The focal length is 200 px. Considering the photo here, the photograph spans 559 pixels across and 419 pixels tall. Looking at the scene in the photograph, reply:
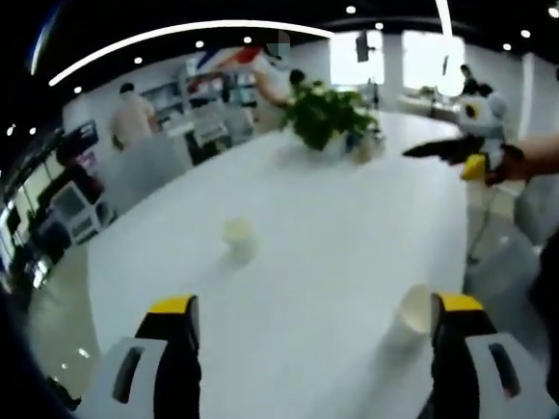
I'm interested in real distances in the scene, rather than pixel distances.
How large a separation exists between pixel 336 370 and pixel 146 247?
0.629 metres

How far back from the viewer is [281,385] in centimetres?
22.7

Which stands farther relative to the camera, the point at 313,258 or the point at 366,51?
the point at 366,51

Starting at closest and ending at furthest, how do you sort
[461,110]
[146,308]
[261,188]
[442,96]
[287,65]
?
[461,110]
[146,308]
[261,188]
[287,65]
[442,96]

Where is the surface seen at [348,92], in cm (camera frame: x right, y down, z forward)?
(25.1, -45.4, 66.8)

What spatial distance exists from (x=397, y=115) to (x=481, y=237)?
4.212ft

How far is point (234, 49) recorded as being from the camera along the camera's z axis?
4312mm

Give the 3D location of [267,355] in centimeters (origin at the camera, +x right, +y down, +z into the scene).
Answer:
(-2.9, 23.8, 27.3)

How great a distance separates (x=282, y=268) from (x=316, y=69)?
584.0 cm

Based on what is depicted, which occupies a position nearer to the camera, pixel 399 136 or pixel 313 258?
pixel 313 258

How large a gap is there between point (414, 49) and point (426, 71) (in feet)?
1.989

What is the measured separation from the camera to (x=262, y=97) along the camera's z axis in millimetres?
1446

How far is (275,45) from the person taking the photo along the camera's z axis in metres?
1.198

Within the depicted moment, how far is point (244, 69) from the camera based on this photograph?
15.410ft

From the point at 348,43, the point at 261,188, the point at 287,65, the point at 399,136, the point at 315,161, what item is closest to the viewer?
the point at 261,188

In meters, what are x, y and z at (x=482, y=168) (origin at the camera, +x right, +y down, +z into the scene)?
(0.227, -0.049, 0.143)

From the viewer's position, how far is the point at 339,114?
2.153 feet

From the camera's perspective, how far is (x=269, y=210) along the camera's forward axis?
1.958 feet

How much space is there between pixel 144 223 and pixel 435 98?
3375 millimetres

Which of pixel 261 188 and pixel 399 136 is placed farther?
pixel 399 136

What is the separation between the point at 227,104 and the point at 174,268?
2728 mm

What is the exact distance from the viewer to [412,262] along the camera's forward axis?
352 millimetres

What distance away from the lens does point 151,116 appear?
1.951 metres
